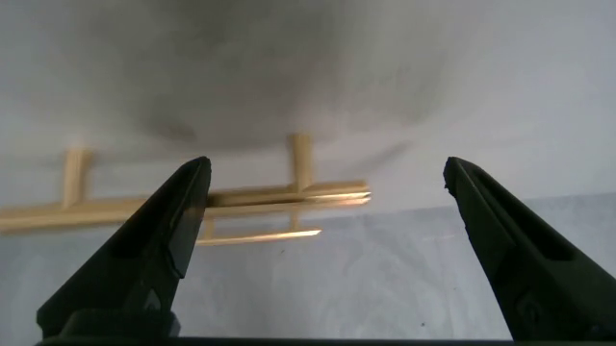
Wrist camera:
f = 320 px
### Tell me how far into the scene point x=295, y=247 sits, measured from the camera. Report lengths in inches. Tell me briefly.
The image puts point x=295, y=247 at a depth of 22.1 in.

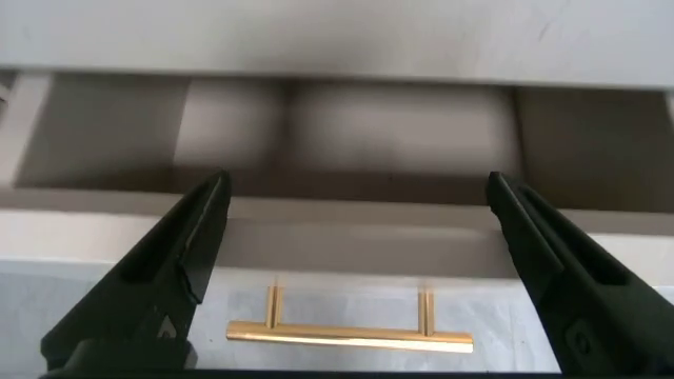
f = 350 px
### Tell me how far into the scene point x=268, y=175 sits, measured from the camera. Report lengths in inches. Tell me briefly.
The image puts point x=268, y=175 at a depth of 13.1 in.

